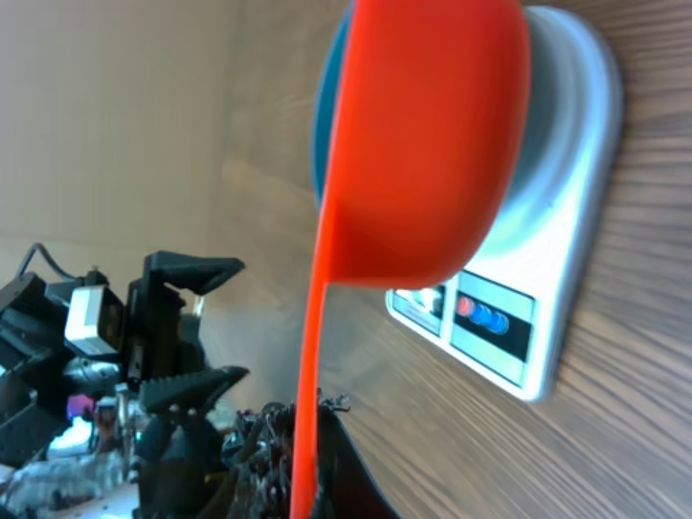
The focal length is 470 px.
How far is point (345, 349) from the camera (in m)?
0.483
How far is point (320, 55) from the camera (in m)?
0.586
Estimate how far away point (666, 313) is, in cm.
21.5
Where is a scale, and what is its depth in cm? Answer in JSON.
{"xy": [492, 316], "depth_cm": 28.4}
